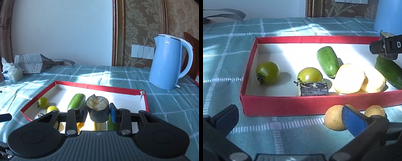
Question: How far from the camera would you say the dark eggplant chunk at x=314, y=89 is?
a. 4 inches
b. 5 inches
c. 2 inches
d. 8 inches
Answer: d. 8 inches

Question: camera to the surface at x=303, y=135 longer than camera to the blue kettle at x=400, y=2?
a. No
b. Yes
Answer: a. No

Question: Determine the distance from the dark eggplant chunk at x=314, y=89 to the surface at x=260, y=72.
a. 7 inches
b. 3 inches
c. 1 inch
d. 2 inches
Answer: b. 3 inches

